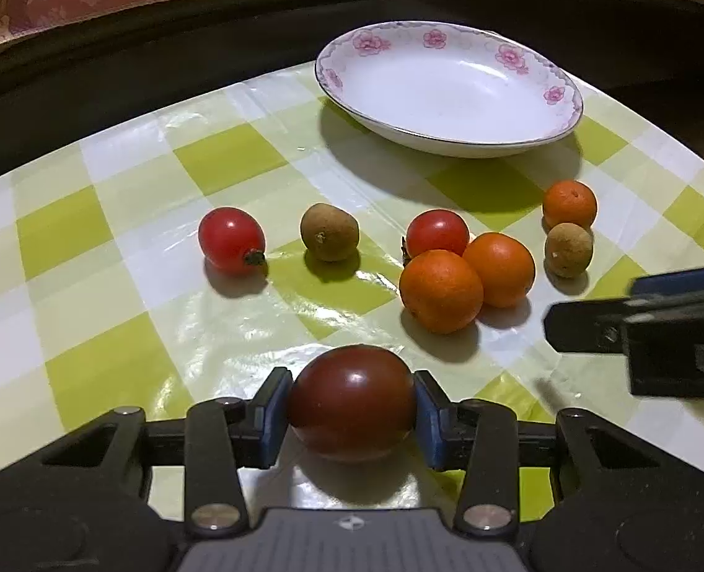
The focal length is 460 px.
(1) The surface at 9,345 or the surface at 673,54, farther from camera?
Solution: the surface at 673,54
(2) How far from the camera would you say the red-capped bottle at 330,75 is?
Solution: There isn't a red-capped bottle in this view.
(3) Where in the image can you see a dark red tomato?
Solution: 352,403
